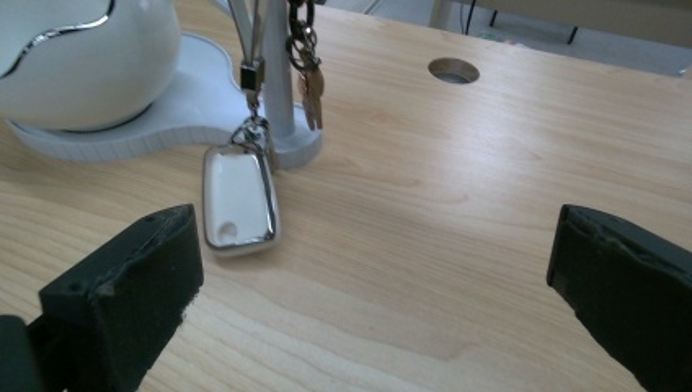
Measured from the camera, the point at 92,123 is 219 millimeters away.
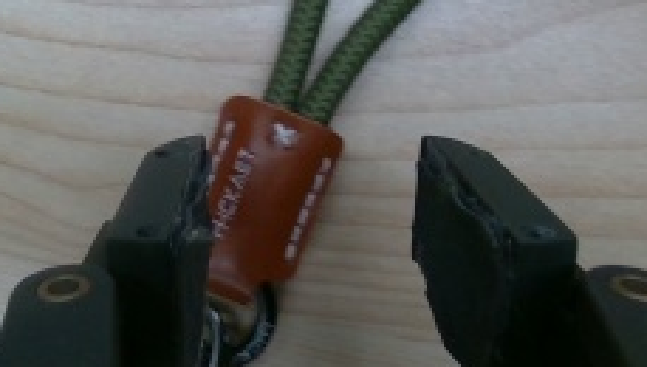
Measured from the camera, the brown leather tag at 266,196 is 118 millimeters away.
